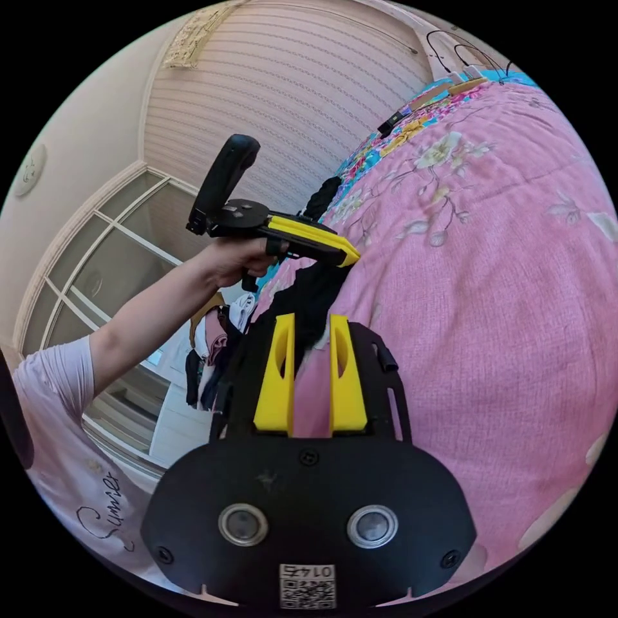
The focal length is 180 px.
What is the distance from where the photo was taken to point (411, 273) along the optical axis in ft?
0.412

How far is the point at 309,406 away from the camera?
0.492ft

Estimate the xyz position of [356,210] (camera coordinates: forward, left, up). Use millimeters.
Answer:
(292, -85, 193)

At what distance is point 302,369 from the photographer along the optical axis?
189mm

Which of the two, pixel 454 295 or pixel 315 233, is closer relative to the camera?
pixel 454 295

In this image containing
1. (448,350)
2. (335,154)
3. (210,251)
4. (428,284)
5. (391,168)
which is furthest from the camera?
(335,154)

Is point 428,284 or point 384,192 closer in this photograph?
point 428,284

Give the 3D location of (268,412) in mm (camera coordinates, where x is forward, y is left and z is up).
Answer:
(62, 16, -37)

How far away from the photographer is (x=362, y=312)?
161 mm

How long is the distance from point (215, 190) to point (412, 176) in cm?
24.9

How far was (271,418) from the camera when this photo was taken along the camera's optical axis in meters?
0.060

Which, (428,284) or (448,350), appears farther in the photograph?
(428,284)

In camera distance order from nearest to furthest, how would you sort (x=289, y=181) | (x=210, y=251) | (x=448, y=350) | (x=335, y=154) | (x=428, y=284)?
1. (x=448, y=350)
2. (x=428, y=284)
3. (x=210, y=251)
4. (x=335, y=154)
5. (x=289, y=181)

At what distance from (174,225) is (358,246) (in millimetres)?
2073

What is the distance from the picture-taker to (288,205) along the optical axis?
5.161 feet

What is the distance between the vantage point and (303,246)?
186 mm

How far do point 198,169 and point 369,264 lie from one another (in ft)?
7.198

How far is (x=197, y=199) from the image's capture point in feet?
0.500

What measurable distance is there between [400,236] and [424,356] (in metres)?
0.130

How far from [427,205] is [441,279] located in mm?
105

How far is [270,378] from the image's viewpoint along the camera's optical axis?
7.5 cm

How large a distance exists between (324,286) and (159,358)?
1435 mm

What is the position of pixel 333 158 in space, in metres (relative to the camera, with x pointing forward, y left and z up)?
(1.087, -0.183, 1.219)
